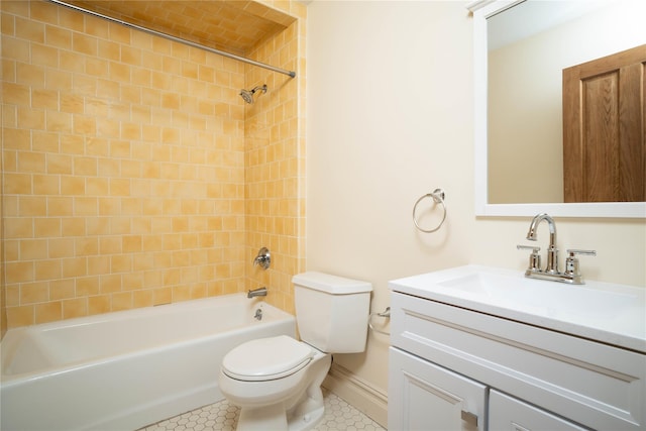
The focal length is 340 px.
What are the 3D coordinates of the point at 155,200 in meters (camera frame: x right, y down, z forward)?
(-1.23, -0.11, 2.47)

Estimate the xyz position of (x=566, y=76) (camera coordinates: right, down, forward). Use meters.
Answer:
(0.85, -0.49, 1.17)

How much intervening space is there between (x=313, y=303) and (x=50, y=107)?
6.59ft

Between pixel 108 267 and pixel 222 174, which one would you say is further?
pixel 222 174

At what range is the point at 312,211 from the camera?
227 cm

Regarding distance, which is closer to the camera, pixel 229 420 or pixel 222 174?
pixel 229 420

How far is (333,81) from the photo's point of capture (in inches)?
82.3

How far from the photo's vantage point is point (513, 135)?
4.30ft

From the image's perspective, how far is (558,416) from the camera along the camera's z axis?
0.75 metres

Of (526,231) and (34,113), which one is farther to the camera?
(34,113)

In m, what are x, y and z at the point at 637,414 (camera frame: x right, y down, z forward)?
(0.60, 0.38, 0.64)

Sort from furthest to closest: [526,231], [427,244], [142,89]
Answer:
[142,89] → [427,244] → [526,231]

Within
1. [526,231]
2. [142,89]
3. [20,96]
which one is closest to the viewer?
[526,231]

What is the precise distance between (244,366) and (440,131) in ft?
4.49

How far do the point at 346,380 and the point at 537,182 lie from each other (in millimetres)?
1489

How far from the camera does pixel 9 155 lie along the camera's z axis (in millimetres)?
1969

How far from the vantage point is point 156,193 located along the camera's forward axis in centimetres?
247

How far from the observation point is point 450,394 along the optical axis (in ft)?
3.07

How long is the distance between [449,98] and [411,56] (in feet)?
1.08

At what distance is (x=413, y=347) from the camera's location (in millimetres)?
1037

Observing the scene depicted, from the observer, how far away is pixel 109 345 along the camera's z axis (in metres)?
2.19

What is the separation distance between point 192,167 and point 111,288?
102 centimetres

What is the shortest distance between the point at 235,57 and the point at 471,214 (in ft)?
5.36
